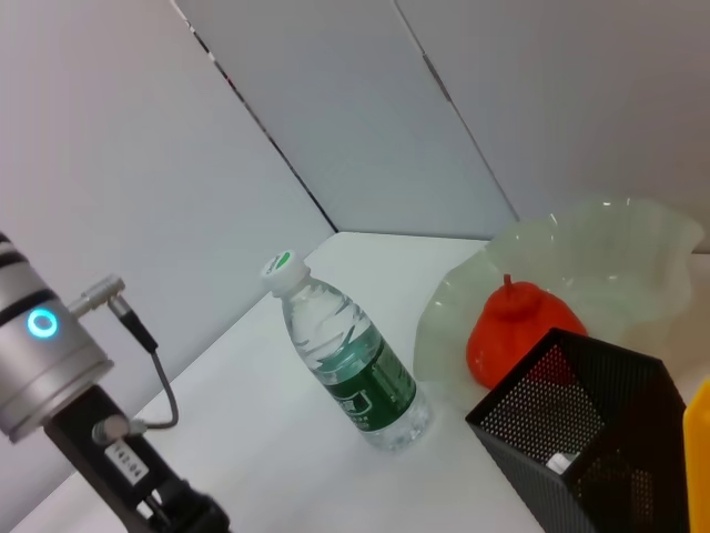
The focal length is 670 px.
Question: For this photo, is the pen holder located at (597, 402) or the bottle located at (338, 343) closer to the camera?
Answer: the pen holder

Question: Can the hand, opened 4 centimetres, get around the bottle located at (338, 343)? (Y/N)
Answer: N

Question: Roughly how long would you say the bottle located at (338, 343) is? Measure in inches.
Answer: ~7.1 inches

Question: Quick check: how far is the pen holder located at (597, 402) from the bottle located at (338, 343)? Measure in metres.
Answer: ~0.187 metres

